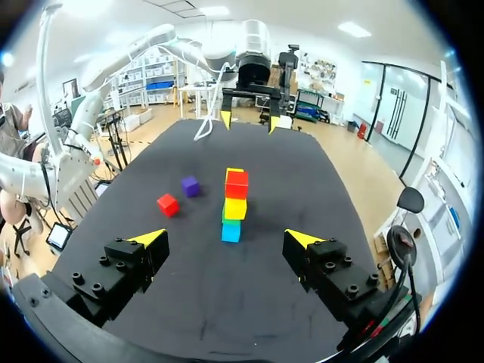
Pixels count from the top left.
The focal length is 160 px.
### Is a finger opening of 1.6 cm too small for the centred yellow cube at (236,207)?
yes

### To be at the centred yellow cube at (236,207), must the purple cube at (190,184) go farther from the camera or closer to it?
closer

### Does the red cube at (169,206) need moving right or left to be centred horizontally in the frame?
right

### For the purple cube at (190,184) to reach the location of the red cube at (169,206), what distances along the camera's left/right, up/down and forward/back are needed?
3.3 cm left, 3.9 cm down, 4.9 cm back

